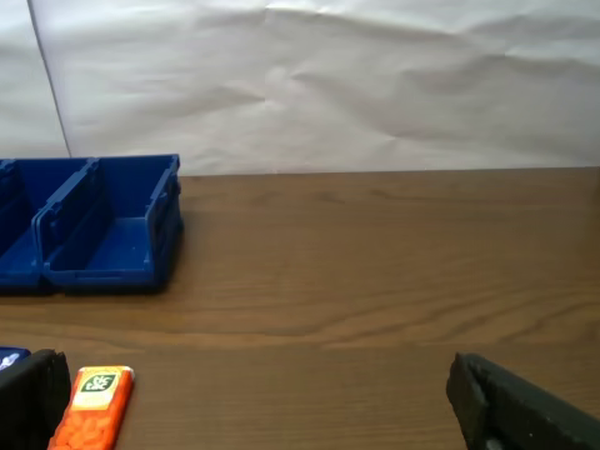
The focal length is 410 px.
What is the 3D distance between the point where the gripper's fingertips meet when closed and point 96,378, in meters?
0.22

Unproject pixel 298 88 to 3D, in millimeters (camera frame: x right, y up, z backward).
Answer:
(-4, 187, -562)

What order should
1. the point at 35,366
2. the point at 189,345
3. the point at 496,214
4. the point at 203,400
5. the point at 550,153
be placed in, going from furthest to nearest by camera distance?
the point at 550,153 > the point at 496,214 > the point at 189,345 > the point at 203,400 > the point at 35,366

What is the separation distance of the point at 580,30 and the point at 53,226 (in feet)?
2.20

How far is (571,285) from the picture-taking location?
408 mm

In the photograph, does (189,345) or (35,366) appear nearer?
(35,366)

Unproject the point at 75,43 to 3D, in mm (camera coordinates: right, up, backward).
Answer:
(-293, 238, -508)

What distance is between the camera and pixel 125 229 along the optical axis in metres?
0.46

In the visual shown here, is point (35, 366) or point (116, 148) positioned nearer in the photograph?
point (35, 366)

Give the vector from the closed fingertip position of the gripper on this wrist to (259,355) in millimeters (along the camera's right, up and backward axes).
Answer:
(-23, -69, -214)

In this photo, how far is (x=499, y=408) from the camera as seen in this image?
0.273 feet

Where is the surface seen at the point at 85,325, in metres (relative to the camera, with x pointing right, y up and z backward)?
(-0.181, -0.085, -0.328)

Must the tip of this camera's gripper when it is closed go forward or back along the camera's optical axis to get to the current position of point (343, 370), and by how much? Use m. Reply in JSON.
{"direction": "forward", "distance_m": 0.206}

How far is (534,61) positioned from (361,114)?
0.776 ft

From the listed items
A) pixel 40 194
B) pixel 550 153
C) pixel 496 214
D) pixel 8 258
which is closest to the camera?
pixel 8 258

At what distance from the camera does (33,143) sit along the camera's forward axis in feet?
1.85

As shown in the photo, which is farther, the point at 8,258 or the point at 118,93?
the point at 118,93

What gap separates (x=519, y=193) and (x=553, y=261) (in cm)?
16.7

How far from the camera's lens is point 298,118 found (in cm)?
58.3

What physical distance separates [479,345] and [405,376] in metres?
0.07

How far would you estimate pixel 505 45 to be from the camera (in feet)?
1.85

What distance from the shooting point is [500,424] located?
83 mm

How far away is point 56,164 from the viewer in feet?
1.44

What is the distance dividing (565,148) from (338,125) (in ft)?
1.14

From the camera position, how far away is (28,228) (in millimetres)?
448

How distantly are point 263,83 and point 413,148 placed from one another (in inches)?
9.46

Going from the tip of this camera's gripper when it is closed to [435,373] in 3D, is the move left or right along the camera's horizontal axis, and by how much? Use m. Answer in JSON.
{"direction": "right", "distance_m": 0.107}
